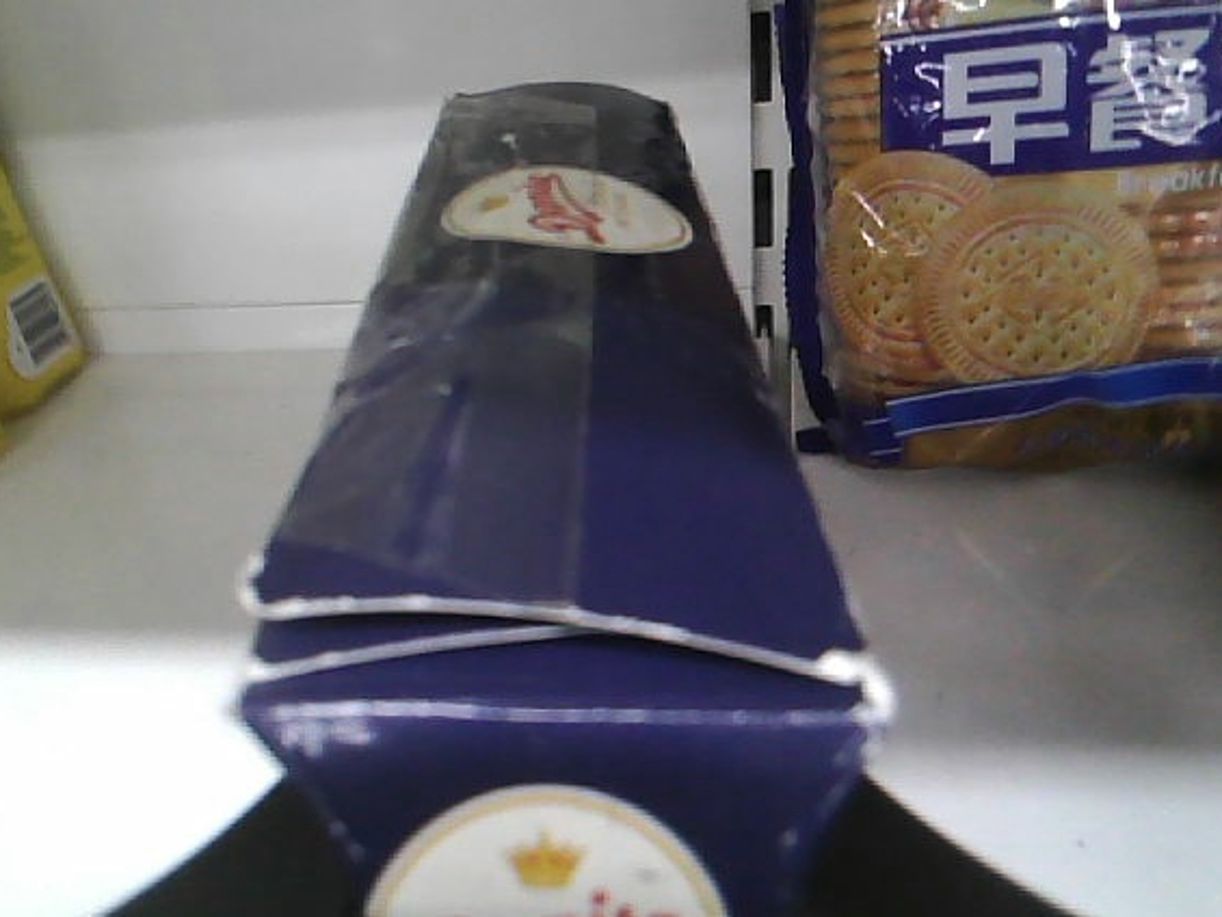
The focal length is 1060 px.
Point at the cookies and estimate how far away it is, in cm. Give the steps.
Position in the image: (559, 487)
Edge pixels: (249, 672), (797, 463)
Size in the image = √((797 - 249)² + (672 - 463)²) = 587 px
Actual size ≈ 4.2 cm
Distance from the camera = focal length × actual size / size in the image = 1060 × 4.2 / 587 = 7.6 cm
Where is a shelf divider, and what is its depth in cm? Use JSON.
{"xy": [764, 208], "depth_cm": 36.3}
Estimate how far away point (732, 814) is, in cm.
6.4
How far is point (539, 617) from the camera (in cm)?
6.4
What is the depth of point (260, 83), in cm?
37.1
